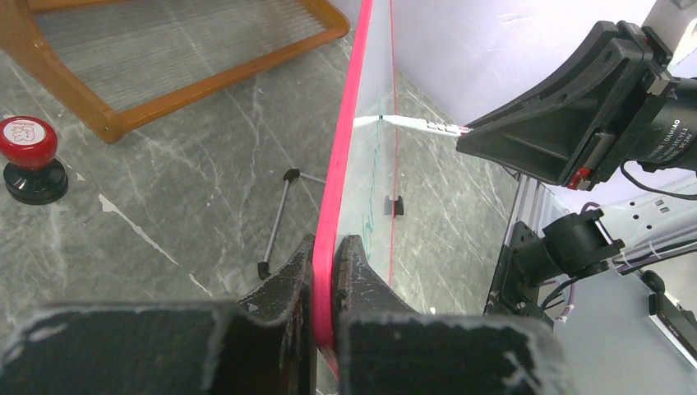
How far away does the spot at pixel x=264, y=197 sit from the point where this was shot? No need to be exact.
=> Approx. 0.42 m
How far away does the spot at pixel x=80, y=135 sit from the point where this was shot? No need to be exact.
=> Approx. 0.35 m
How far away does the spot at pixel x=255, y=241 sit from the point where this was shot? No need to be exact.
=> Approx. 0.39 m
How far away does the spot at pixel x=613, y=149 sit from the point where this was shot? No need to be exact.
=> Approx. 0.23 m
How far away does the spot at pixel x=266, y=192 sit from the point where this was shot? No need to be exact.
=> Approx. 0.42 m
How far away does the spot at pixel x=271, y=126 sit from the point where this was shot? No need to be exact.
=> Approx. 0.48 m
